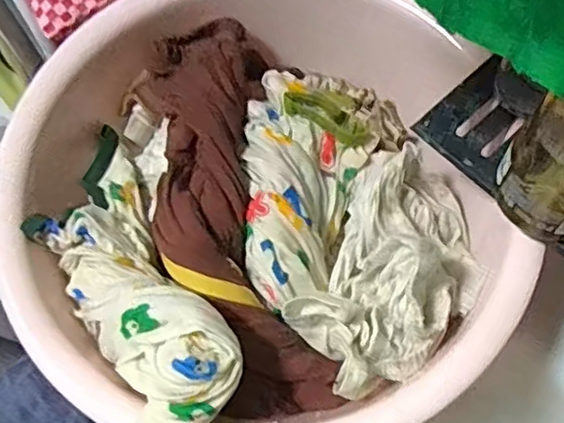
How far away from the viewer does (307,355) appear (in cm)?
42.3

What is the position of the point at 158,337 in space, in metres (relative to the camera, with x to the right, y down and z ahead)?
(-0.072, 0.075, 0.372)

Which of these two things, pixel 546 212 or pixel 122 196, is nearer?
pixel 546 212

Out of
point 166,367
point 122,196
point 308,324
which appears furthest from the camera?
point 122,196

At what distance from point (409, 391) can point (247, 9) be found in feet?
1.118

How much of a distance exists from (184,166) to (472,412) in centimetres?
37.3

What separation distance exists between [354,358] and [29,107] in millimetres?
294

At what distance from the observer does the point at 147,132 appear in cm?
53.1

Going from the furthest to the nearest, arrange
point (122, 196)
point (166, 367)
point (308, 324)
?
point (122, 196) > point (308, 324) > point (166, 367)

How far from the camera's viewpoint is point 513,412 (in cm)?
58.0

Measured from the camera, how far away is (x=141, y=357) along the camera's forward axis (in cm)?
37.6

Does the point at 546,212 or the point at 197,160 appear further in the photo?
the point at 197,160

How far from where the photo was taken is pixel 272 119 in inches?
19.03

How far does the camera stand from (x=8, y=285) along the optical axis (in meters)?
0.399

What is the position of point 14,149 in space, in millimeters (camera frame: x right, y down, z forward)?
(-189, -44, 452)

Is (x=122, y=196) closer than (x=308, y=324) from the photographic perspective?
No

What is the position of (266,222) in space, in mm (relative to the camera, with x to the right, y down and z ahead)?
(-10, 8, 436)

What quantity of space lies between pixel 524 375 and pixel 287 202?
315 millimetres

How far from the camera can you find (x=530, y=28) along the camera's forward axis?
0.708 feet

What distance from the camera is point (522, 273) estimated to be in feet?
1.302

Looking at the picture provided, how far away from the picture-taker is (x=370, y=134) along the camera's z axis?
1.566 feet

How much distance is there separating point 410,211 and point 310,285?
0.098 m

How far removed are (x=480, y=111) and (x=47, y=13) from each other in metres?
0.533
